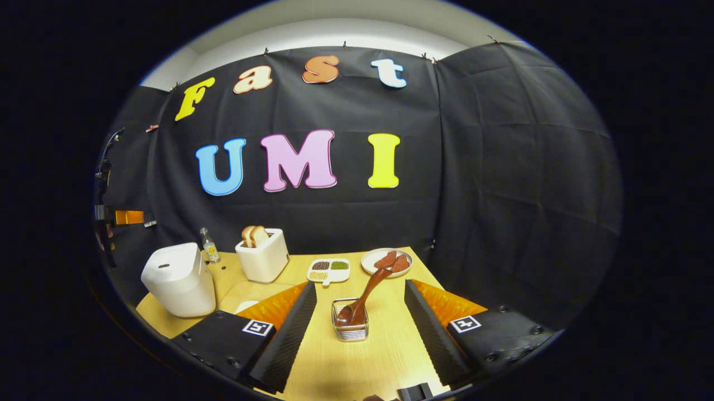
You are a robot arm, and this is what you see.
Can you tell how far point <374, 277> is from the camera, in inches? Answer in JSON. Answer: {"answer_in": 13.9}
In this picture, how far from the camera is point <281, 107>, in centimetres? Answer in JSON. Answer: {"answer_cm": 69.3}
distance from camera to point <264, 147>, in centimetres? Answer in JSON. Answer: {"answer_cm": 72.0}
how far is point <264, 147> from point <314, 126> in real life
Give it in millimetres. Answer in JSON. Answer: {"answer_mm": 266}
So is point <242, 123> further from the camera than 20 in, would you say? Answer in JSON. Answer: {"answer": true}
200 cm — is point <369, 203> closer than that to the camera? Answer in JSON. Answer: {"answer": true}
